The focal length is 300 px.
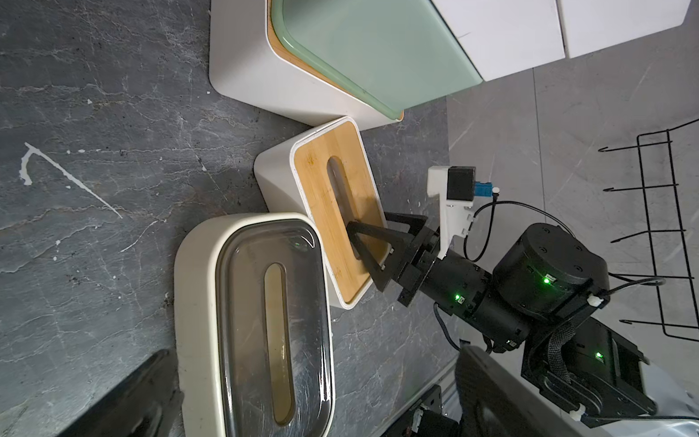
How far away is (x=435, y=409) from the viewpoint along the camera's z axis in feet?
1.951

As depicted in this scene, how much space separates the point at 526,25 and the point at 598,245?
61.2 cm

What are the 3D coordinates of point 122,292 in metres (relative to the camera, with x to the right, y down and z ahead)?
(-0.169, 0.051, 0.208)

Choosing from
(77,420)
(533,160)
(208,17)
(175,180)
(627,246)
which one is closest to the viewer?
(77,420)

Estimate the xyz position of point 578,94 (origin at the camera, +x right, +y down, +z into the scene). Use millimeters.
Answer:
(487, -252, 681)

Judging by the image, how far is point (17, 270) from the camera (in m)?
0.165

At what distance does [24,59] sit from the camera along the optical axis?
165mm

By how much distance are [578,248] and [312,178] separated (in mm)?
244

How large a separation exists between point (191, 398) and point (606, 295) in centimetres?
33.7

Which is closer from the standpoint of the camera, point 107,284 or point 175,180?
point 107,284

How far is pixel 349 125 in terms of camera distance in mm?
336

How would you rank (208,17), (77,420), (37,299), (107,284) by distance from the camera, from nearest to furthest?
(77,420), (37,299), (107,284), (208,17)

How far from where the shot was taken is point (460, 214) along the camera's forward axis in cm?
32.2

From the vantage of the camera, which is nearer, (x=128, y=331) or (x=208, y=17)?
(x=128, y=331)

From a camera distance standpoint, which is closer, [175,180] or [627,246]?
[175,180]

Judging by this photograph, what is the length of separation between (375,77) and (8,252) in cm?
29.1

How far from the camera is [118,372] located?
8.12 inches

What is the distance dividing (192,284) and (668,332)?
0.797m

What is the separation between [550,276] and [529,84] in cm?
62.6

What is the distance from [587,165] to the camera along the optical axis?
26.62 inches

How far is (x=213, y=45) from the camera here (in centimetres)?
25.6

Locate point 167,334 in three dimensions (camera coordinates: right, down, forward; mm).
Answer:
(-148, 87, 233)

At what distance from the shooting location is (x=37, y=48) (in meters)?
0.170
